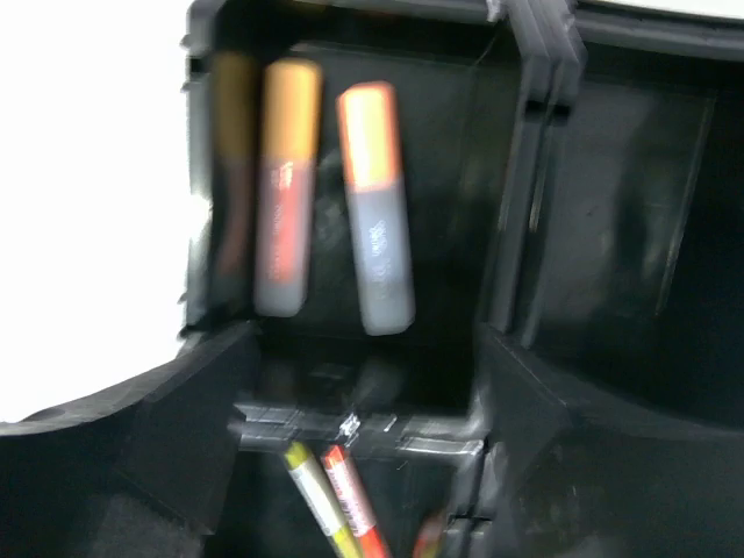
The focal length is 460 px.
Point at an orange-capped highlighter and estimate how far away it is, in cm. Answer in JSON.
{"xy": [367, 116], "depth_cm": 20.5}
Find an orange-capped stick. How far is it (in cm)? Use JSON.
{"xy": [340, 467], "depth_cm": 25.7}
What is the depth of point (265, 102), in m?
0.203
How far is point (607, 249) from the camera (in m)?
0.242
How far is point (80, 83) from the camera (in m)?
0.218
